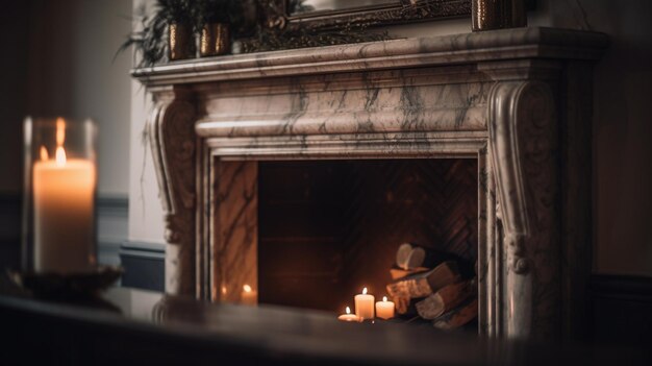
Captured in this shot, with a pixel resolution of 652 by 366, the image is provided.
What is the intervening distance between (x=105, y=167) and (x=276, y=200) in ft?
3.95

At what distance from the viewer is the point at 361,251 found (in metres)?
3.86

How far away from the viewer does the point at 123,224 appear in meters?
4.56

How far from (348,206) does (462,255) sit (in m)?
0.58

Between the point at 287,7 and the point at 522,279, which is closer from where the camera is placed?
the point at 522,279

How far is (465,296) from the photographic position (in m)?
3.42

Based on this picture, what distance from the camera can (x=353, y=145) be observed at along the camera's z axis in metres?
3.13

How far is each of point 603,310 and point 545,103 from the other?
631mm

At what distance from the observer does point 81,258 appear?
1.22 meters

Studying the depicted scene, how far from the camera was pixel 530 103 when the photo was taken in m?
2.58

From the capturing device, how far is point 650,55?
260cm

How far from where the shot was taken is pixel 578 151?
2672 mm

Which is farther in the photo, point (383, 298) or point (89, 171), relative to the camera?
point (383, 298)

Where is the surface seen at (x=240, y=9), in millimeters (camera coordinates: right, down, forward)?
(-336, -676, 3584)

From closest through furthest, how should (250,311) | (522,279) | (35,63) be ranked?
(250,311), (522,279), (35,63)

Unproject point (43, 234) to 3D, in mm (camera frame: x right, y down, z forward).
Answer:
(-368, 66, 1192)

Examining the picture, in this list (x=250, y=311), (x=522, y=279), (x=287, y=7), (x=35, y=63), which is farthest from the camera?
(x=35, y=63)

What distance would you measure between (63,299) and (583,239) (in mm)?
1842

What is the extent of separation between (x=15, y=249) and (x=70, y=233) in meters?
4.11

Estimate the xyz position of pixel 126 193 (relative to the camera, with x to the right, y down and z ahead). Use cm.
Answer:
(-98, 5, 452)

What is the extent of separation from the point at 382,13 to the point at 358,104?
33 centimetres

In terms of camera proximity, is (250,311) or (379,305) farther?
(379,305)

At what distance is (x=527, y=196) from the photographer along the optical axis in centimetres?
259
